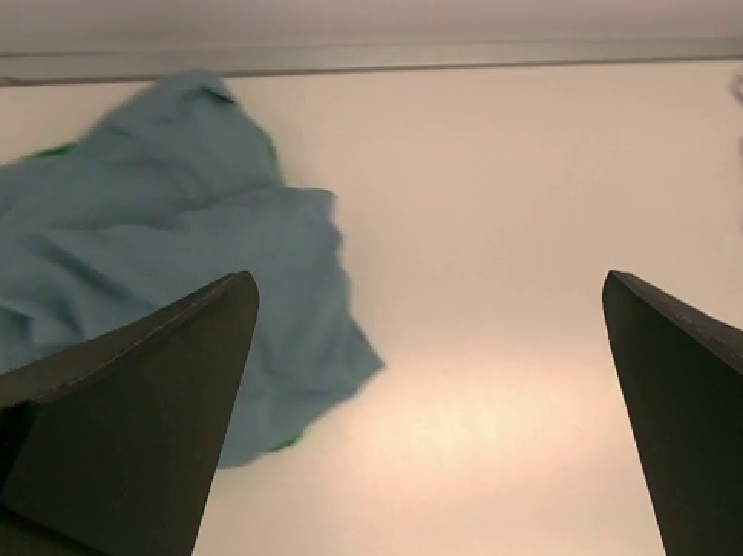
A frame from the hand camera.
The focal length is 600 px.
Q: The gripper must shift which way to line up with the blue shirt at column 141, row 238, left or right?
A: Left
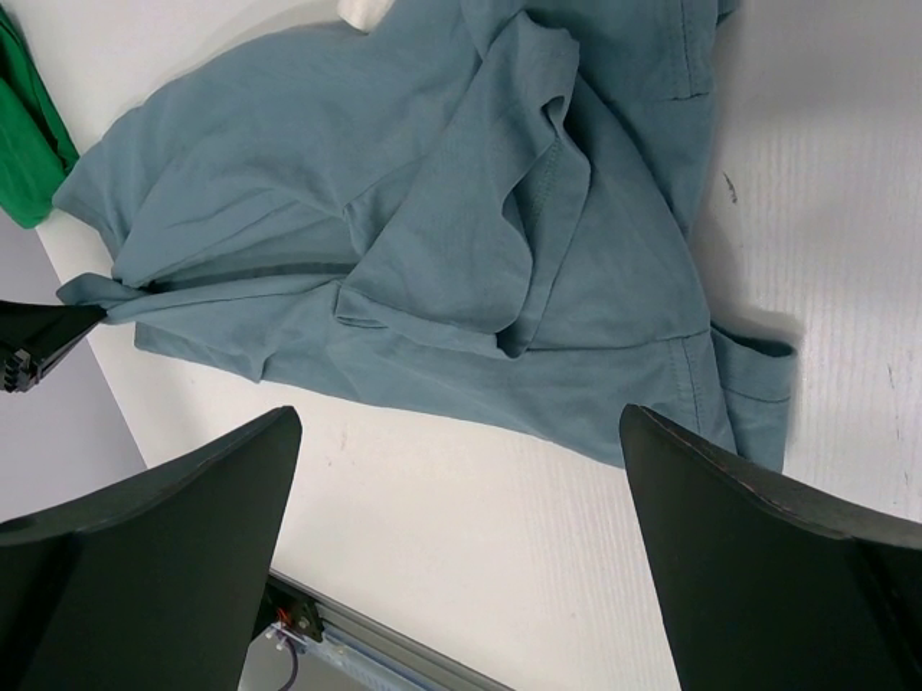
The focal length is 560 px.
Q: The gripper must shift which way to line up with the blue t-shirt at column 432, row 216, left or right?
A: Left
